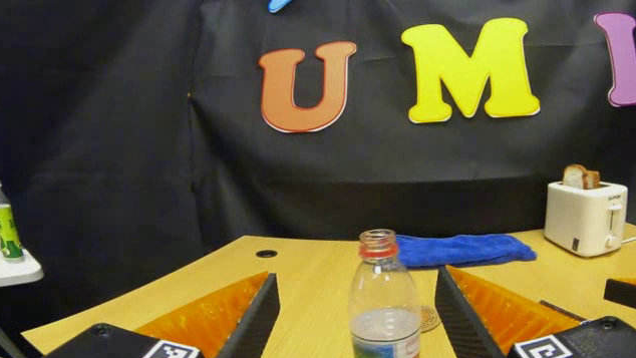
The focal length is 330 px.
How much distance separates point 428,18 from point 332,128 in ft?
1.341

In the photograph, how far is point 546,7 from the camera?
0.558 meters

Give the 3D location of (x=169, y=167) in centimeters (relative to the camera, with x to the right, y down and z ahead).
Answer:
(-44.0, -2.5, 87.4)

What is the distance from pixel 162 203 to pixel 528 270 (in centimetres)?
90.7

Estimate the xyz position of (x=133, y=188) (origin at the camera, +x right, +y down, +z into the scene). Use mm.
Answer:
(-515, 43, 792)

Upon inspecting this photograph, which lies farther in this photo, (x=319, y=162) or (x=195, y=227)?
(x=195, y=227)

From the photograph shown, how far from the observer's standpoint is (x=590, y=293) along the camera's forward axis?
1.036 ft

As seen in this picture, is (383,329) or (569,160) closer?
(383,329)

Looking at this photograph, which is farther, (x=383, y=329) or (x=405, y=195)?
(x=405, y=195)

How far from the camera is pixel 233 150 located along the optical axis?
0.885m

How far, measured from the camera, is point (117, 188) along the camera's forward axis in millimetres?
756

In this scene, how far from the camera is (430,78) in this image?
2.243 feet

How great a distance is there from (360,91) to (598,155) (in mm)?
647

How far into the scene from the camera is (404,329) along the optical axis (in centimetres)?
20.8

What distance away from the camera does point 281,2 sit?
0.860m

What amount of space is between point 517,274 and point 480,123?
1.296ft

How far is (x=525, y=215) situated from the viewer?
0.650m
